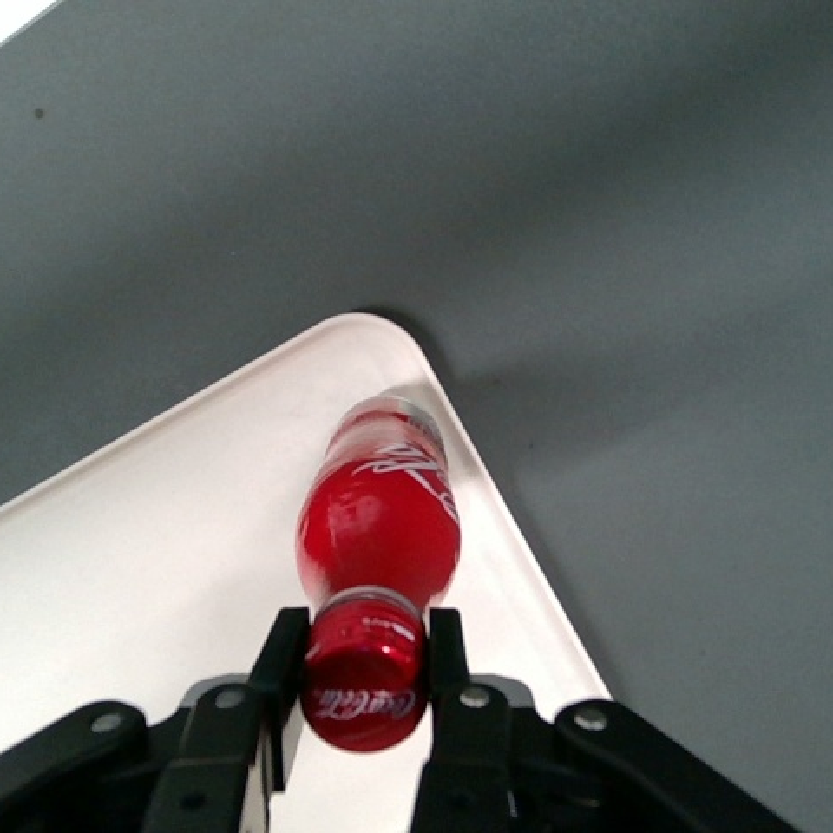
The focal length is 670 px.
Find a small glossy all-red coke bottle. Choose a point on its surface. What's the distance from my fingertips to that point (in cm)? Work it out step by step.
Where the fingertips would meet: pixel (360, 647), depth: about 15.5 cm
Small glossy all-red coke bottle: pixel (379, 519), depth: about 18.2 cm
Ahead = object depth - fingertip depth = 18.2 - 15.5 = 2.7 cm
Right of the fingertips: about 0.3 cm
Down from the fingertips: about -2.5 cm
Straight-line distance = sqrt(ahead^2 + right^2 + down^2) = sqrt(2.7^2 + 0.3^2 + (-2.5)^2) = 3.7 cm
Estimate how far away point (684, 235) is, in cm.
29.8
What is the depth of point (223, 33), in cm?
29.3
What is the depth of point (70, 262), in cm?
31.4
